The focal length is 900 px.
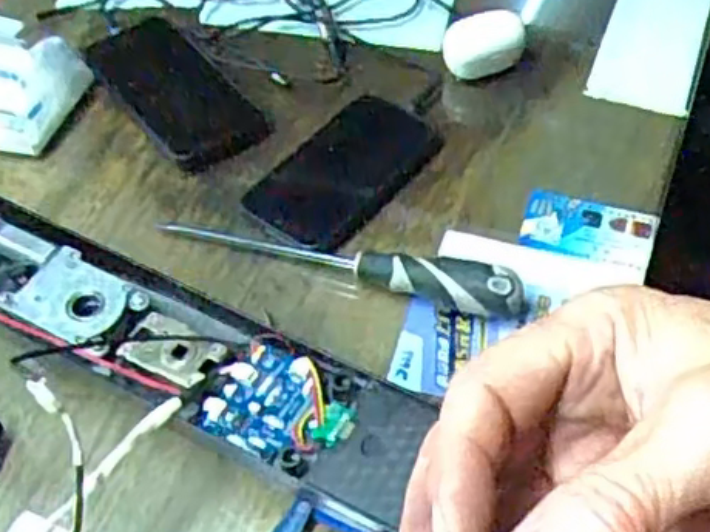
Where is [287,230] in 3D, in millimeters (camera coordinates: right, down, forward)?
(-47, -25, 642)

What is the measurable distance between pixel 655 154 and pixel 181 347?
0.379 metres

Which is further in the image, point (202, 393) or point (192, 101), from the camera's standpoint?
point (192, 101)

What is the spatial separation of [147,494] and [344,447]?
137mm

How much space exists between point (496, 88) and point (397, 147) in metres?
0.100

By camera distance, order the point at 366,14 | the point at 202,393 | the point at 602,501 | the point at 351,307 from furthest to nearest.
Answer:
the point at 366,14
the point at 351,307
the point at 202,393
the point at 602,501

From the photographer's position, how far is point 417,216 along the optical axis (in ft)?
2.117

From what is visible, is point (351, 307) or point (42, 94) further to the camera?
point (42, 94)

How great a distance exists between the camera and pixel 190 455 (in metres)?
0.534

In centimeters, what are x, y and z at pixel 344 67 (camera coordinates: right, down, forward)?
(-0.7, -15.9, 72.9)

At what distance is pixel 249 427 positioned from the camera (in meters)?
0.489

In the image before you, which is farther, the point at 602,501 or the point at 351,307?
the point at 351,307

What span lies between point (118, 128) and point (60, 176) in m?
0.058

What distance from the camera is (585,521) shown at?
188 millimetres

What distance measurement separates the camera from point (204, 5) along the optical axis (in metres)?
0.814

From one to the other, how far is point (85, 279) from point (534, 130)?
1.148ft

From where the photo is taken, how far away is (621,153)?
0.676 meters

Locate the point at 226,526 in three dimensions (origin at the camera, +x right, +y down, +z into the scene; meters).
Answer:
(-0.073, 0.148, 0.515)

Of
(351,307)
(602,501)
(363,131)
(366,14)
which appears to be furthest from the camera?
(366,14)

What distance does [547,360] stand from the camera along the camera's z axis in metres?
0.222

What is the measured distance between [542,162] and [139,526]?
383 millimetres

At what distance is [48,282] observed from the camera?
0.555m

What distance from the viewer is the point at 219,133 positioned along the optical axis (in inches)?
27.40
